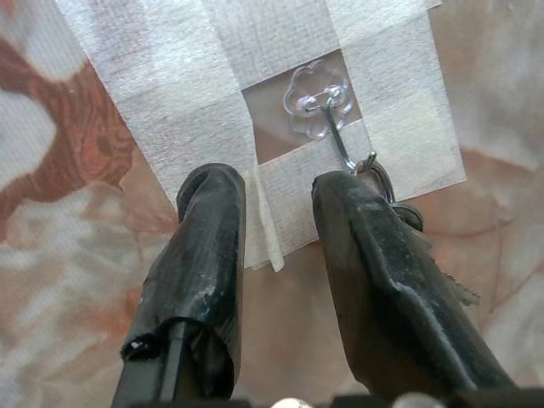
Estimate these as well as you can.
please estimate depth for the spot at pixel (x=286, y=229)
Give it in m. 0.118 m
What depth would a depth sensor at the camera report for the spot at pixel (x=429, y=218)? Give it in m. 0.130 m
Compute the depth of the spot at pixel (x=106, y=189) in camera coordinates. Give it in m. 0.109 m
